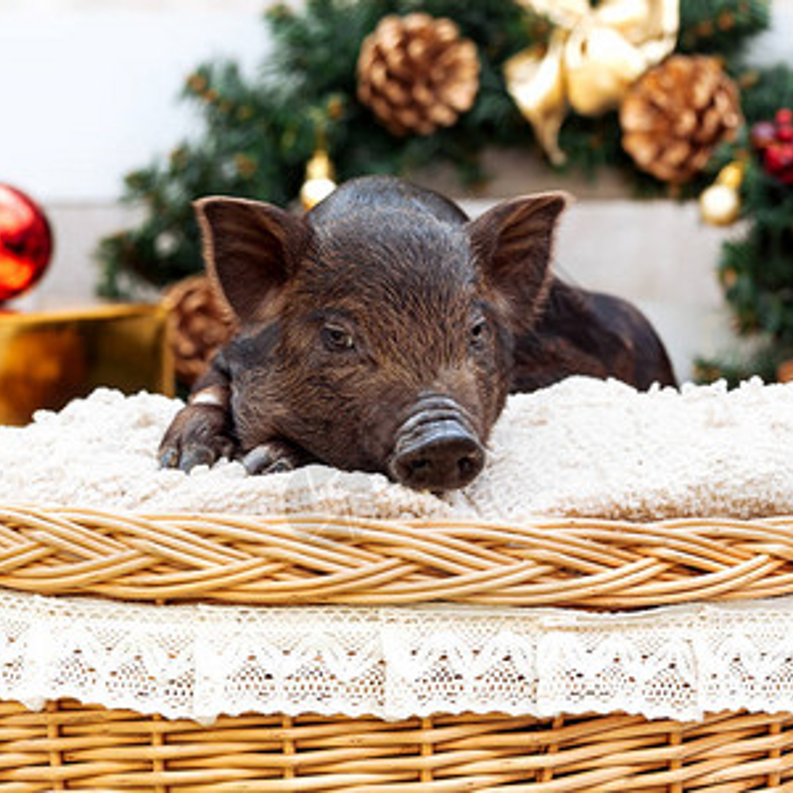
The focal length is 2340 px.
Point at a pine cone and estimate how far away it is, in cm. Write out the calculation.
Position in the image: (680, 117)
Edge pixels: (641, 167), (720, 62)
Size in pixels = √((720 − 641)² + (167 − 62)²) = 131 px
Real size ≈ 8.0 cm
Depth = focal length × real size / size in pixels = 2340 × 8.0 / 131 = 142.9 cm
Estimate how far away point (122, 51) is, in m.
1.612
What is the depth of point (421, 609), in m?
0.776
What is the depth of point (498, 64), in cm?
148.0
